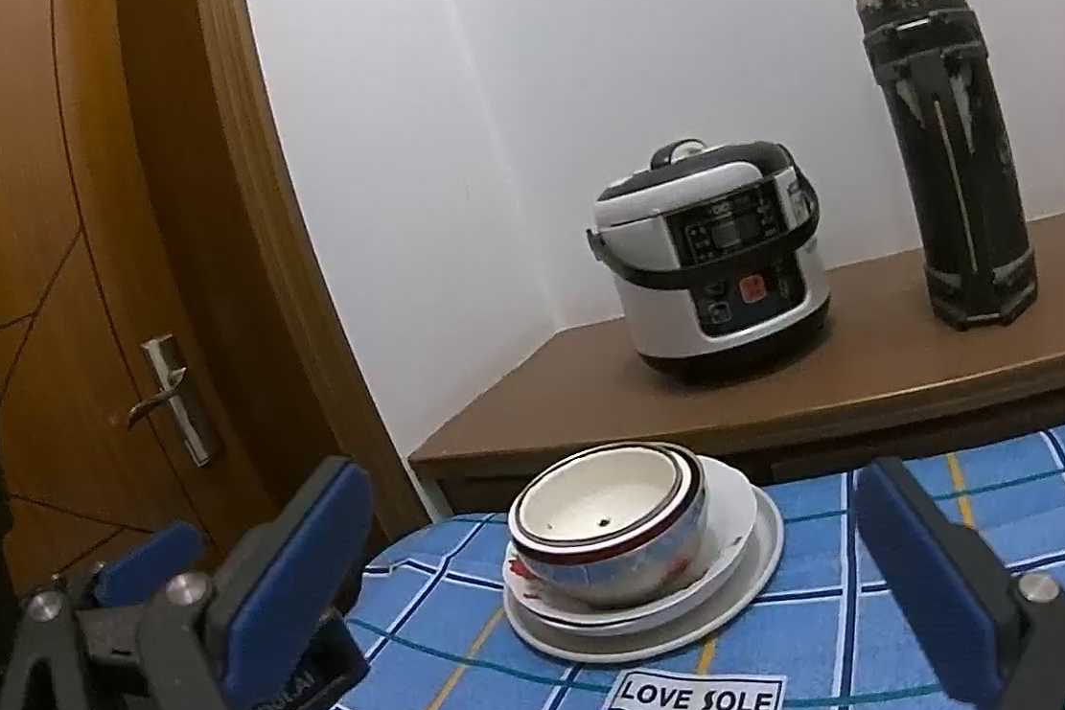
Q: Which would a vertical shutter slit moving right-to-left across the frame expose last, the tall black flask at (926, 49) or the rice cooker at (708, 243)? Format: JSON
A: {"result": "the rice cooker"}
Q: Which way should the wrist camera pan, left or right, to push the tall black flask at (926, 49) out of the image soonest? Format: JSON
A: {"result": "left"}
